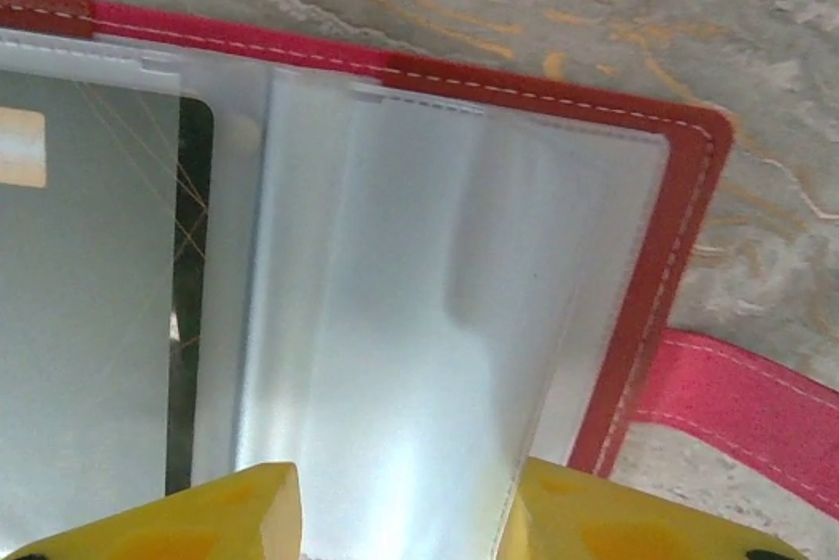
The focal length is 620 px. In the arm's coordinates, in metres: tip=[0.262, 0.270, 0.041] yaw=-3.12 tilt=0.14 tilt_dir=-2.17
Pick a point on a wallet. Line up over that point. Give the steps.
Wallet: pixel (194, 248)
Spot straight below the gripper: (386, 411)
Offset right in the picture ~ -0.030 m
Offset up in the picture ~ 0.034 m
Picture right, in the arm's axes = (cos(yaw), sin(yaw)) = (cos(-3.12), sin(-3.12)) = (-1.000, -0.022)
Picture up, in the arm's axes = (-sin(yaw), cos(yaw)) = (0.022, -1.000)
Move = offset right * picture right + offset up * picture up = -0.030 * (-1.000, -0.022) + 0.034 * (0.022, -1.000) = (0.031, -0.033) m
Goal = tip + move = (0.262, 0.270) + (0.031, -0.033) = (0.293, 0.237) m
Distance to move = sqrt(0.031**2 + (-0.033)**2) = 0.045 m
Lined up to begin with (within 0.02 m)? 0.045 >= 0.02, so no
